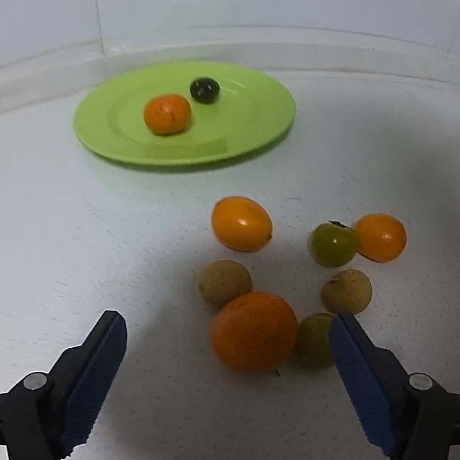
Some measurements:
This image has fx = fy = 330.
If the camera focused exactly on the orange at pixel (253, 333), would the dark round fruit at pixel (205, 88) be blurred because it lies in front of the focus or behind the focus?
Behind the focus.
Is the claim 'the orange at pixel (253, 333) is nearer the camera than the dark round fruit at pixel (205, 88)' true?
Yes.
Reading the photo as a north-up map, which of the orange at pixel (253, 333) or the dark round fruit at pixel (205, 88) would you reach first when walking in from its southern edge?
The orange.
